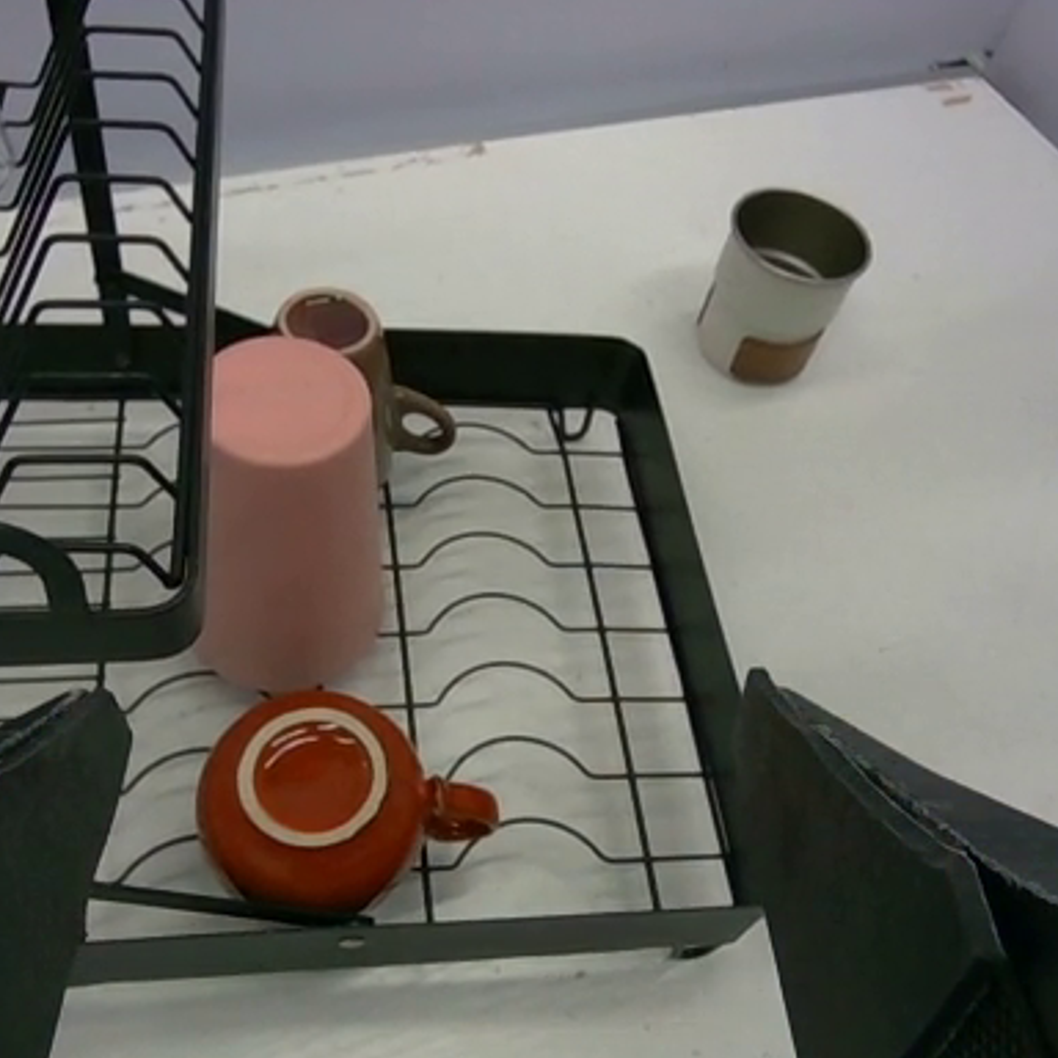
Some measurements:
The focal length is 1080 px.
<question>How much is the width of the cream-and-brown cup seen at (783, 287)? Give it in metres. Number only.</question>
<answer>0.072</answer>
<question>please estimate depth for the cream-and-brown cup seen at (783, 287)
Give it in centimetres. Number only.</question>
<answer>55.7</answer>
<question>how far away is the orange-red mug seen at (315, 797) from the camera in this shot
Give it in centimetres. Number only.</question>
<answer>36.0</answer>
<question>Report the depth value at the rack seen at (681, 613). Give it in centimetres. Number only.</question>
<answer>47.6</answer>
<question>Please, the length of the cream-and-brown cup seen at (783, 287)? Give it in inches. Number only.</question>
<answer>4.2</answer>
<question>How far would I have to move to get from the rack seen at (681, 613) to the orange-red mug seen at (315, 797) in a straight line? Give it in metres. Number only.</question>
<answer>0.195</answer>
